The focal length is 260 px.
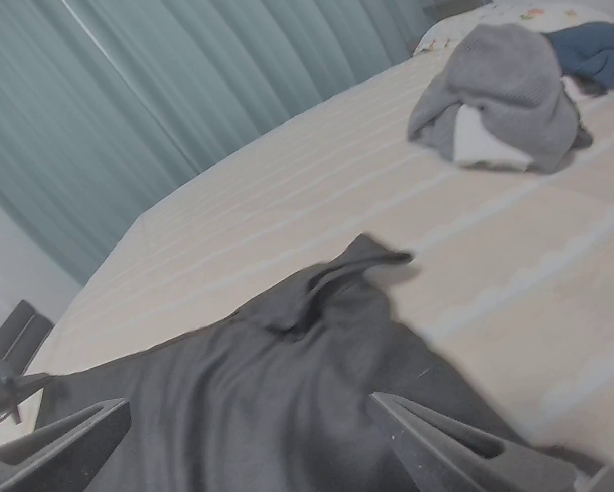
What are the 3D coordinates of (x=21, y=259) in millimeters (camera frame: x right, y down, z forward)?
(-2214, 53, 1278)

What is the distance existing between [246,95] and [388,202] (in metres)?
1.22

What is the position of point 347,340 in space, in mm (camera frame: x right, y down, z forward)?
(30, 65, 179)

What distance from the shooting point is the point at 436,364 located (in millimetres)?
141

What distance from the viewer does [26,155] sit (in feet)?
3.48

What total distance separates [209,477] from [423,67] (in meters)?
1.07

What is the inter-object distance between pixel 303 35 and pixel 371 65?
1.197ft

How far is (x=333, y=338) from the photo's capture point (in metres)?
0.18

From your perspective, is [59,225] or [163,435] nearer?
[163,435]

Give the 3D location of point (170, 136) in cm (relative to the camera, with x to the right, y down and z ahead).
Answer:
(-71.8, -62.3, 125.6)

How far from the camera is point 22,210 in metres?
1.26

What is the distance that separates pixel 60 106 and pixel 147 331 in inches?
66.26

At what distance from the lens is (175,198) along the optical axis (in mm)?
1001

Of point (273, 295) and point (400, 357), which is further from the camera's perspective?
point (273, 295)

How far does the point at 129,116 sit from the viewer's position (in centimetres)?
115.2

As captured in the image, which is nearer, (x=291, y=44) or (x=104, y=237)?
(x=291, y=44)

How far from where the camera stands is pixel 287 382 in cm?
17.1

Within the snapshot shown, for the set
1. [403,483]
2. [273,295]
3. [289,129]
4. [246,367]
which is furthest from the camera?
[289,129]

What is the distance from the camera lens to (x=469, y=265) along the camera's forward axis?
191 mm

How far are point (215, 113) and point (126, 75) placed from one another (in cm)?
53.9

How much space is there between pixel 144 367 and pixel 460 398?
304 millimetres

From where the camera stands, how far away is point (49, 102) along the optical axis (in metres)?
0.96

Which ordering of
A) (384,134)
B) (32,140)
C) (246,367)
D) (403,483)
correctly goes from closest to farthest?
1. (403,483)
2. (246,367)
3. (384,134)
4. (32,140)
